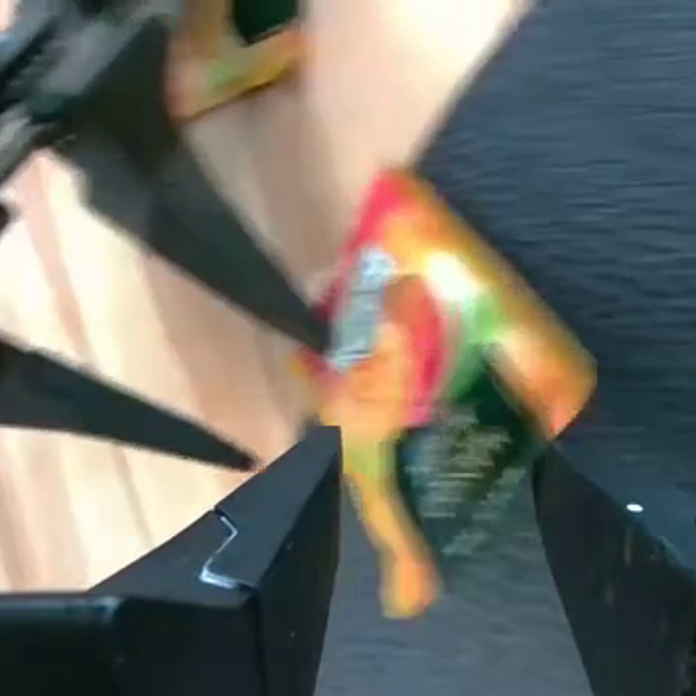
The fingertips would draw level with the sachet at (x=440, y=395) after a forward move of 1.9 cm.
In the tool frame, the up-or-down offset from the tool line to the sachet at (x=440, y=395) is 0.4 cm up.
